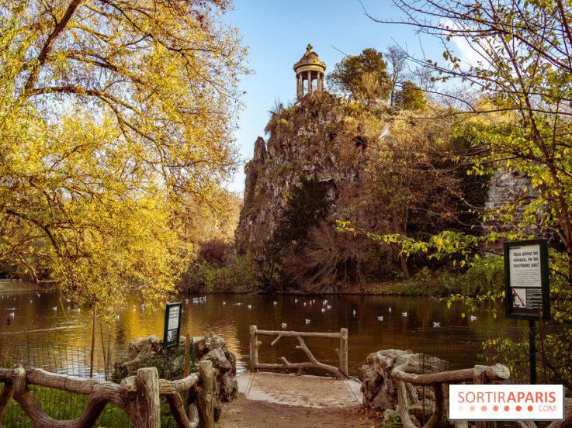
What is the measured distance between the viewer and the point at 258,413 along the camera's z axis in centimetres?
934

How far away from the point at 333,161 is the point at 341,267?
1290cm

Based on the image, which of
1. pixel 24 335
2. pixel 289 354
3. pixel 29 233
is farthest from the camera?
pixel 24 335

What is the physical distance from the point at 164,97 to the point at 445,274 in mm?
31380

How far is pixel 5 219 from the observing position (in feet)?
33.4

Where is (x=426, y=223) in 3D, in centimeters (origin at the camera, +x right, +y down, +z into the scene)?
(1168, 81, 4025)

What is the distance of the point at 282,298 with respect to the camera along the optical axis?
139 ft

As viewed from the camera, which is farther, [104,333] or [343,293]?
[343,293]

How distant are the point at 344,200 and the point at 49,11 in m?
38.5

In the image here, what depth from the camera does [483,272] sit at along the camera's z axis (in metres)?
8.38

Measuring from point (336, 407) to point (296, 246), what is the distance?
37.8 meters

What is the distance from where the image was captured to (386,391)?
29.5 ft

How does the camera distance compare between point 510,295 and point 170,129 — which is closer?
point 510,295

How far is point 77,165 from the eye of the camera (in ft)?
33.1

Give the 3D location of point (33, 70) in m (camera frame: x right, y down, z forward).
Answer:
(-4.86, -2.76, 9.32)

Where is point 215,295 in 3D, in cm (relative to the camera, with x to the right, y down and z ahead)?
(-715, 822, 4903)

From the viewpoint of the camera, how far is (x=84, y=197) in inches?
402

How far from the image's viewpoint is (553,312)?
7.04 meters

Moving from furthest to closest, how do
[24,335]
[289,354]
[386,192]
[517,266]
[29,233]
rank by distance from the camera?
[386,192] > [24,335] > [289,354] > [29,233] > [517,266]

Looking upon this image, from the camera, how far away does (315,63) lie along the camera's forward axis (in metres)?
64.9

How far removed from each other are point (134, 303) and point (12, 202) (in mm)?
31978

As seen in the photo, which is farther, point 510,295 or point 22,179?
point 22,179

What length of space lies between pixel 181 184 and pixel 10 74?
14.3ft
